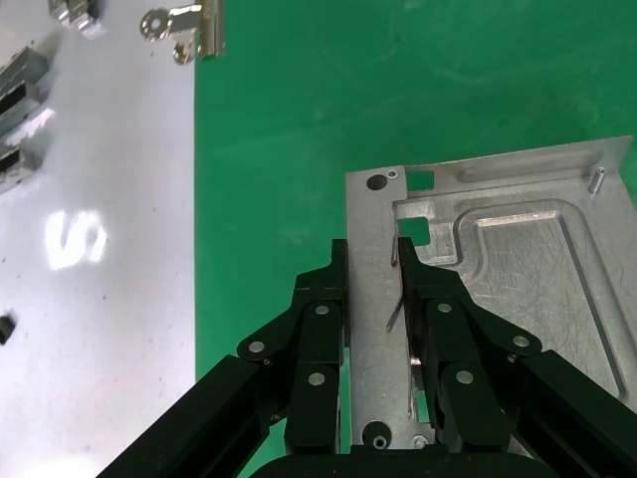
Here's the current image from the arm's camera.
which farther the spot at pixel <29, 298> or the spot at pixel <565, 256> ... The spot at pixel <29, 298>.
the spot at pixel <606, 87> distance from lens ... 19.7 centimeters.
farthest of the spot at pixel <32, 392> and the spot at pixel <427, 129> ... The spot at pixel <32, 392>.
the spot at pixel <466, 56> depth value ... 22.9 centimeters.
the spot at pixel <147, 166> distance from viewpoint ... 46.5 centimeters.
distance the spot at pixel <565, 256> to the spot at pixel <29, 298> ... 54.3 centimeters.
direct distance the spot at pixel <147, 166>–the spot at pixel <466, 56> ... 35.0 centimeters.
